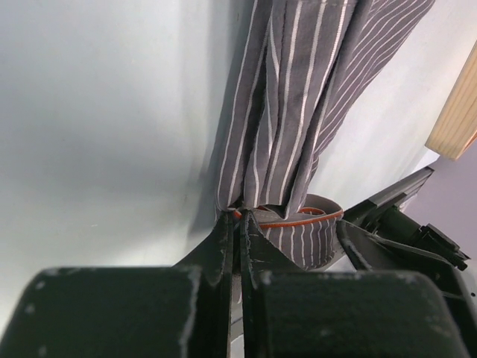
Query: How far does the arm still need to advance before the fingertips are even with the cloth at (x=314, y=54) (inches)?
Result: Looks like 1.0 inches.
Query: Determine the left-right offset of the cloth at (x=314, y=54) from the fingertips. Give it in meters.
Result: Probably 0.030 meters to the right.
